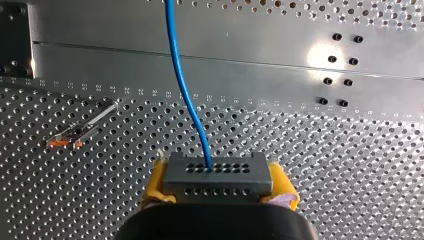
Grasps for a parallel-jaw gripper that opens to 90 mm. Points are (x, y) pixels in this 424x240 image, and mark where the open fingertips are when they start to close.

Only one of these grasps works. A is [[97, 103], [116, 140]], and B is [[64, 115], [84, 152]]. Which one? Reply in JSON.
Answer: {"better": "B", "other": "misses"}

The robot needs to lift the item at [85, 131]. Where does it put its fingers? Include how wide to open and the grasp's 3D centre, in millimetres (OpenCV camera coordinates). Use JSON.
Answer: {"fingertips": [[45, 120], [104, 149]], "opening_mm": 65, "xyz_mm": [-143, 7, 313]}

